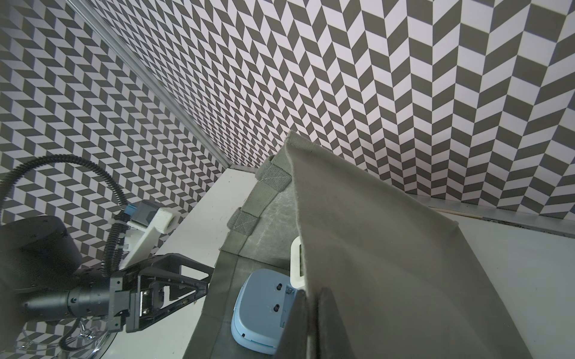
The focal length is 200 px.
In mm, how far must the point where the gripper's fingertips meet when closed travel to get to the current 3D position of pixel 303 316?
22

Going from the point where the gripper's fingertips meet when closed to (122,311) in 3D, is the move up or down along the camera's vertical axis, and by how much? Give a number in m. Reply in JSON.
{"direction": "down", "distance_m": 0.090}

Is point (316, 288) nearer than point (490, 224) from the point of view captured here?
Yes

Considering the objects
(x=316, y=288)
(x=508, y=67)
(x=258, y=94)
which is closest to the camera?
(x=316, y=288)

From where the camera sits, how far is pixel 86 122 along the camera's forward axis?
573 millimetres

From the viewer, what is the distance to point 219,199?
0.719 meters

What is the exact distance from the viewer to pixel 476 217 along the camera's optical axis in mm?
344

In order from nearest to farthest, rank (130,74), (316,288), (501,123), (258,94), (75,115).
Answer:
1. (316,288)
2. (501,123)
3. (258,94)
4. (75,115)
5. (130,74)

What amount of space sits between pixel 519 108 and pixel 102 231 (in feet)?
3.254

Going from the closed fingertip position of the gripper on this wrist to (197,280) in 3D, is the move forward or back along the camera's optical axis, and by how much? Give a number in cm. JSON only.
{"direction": "forward", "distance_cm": 18.1}

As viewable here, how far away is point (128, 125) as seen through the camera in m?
0.644

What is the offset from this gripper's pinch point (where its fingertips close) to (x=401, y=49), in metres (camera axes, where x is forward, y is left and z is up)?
(0.148, -0.121, 0.204)

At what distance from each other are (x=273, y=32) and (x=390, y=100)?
0.204m

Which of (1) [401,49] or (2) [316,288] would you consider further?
(1) [401,49]

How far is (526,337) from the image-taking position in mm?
243

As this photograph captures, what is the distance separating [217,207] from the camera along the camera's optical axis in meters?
0.691

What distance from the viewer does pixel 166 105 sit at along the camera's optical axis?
70.3 cm

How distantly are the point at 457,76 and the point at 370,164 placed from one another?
20.3 centimetres

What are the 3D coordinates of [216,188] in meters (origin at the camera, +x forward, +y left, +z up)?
(0.775, 0.308, -0.013)

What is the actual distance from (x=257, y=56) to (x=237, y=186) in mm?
439

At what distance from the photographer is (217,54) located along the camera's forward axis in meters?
0.416

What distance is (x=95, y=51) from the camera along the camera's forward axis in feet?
1.835

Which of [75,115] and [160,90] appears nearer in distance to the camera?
[75,115]

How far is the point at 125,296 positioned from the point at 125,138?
59.3 centimetres

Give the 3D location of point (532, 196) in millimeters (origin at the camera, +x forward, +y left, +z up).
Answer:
(290, -341, -14)

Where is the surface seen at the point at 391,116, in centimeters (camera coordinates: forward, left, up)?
(31.4, -14.8, 10.1)

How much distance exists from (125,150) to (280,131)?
53.9 cm
